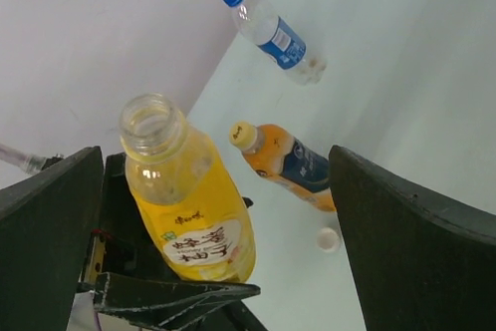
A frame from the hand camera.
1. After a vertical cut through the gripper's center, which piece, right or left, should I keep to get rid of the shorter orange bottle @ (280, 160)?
left
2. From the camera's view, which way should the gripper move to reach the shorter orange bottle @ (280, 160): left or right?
right
